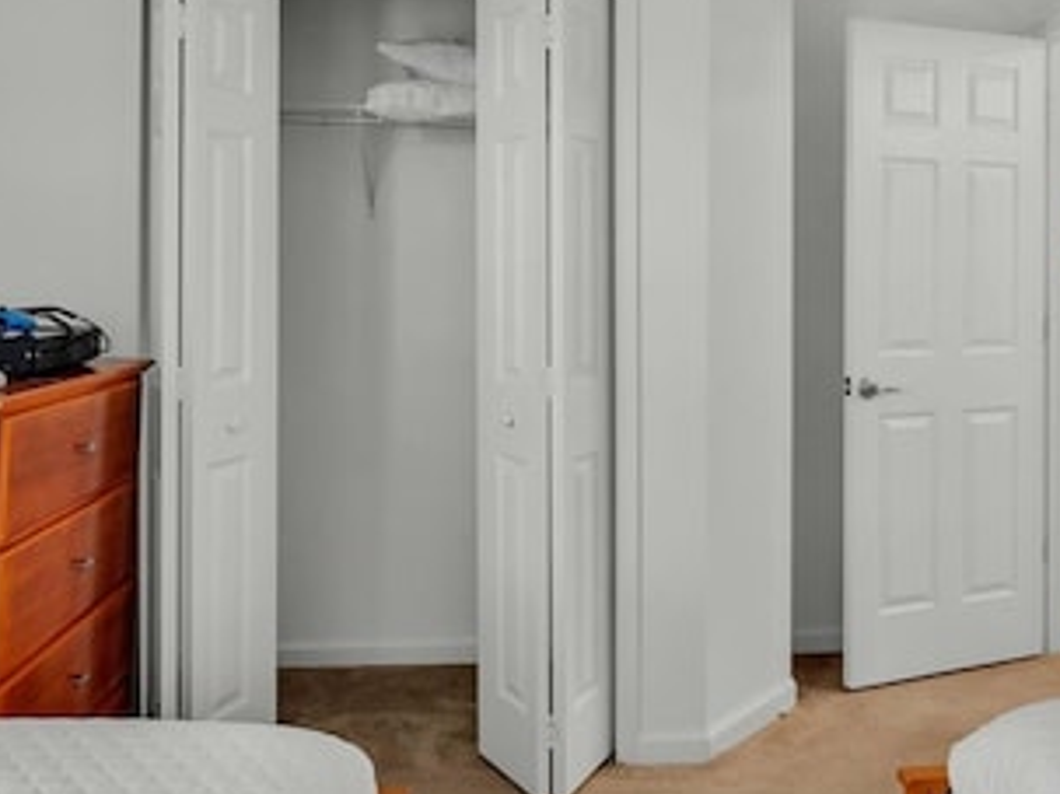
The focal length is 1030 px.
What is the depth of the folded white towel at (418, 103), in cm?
306.4
